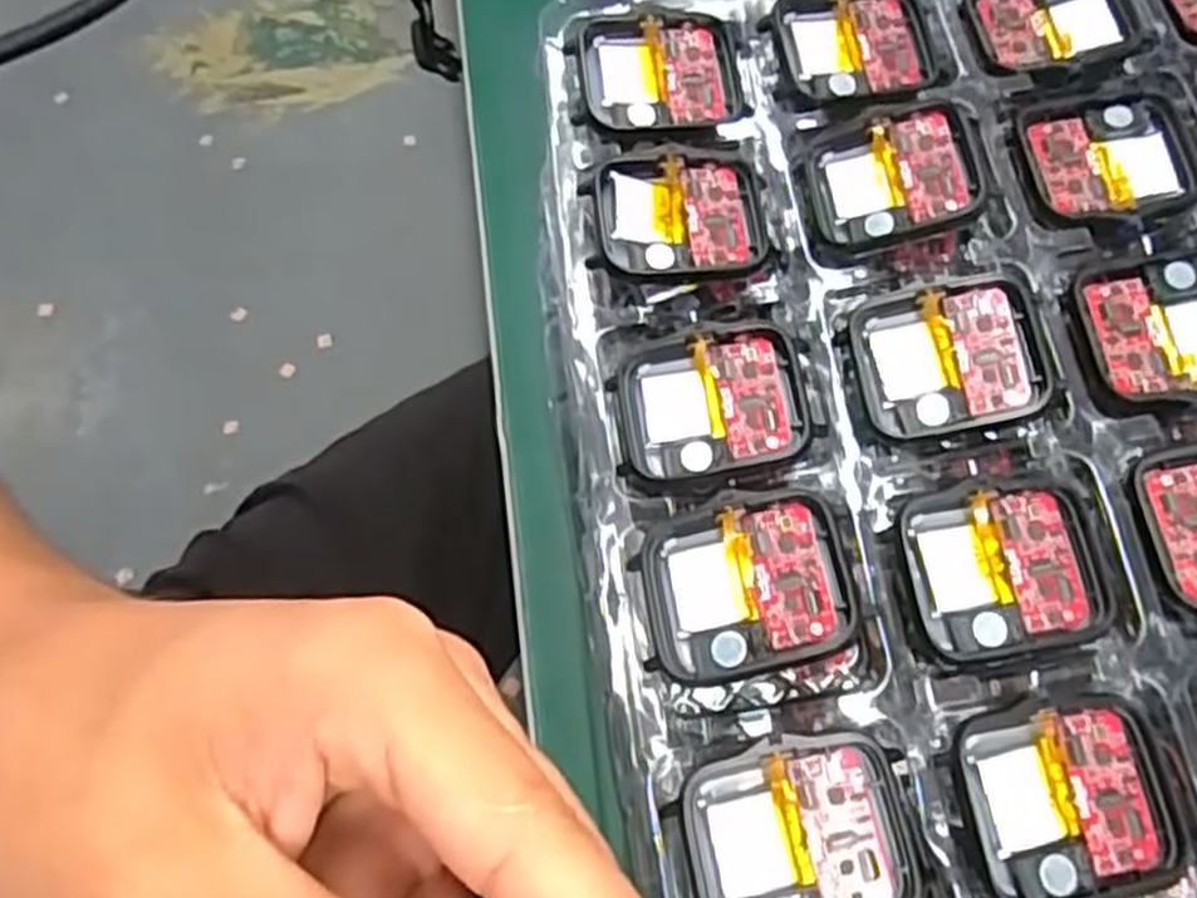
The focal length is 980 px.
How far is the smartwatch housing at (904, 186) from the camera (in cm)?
25.3
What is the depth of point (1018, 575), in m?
0.21
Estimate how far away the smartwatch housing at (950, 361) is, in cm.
23.2
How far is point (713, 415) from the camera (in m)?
0.23
